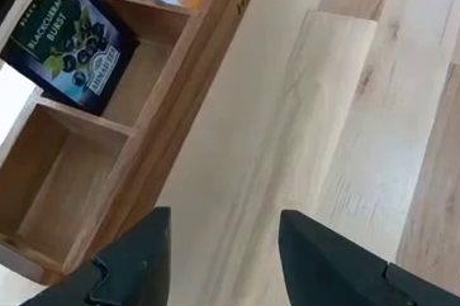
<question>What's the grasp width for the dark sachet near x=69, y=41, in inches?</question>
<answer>approximately 2.8 in</answer>
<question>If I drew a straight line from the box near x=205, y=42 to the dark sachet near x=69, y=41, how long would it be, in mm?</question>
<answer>approximately 78 mm</answer>
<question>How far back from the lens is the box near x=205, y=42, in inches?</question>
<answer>approximately 9.4 in</answer>
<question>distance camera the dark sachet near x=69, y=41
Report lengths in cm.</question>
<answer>approximately 23.2 cm</answer>
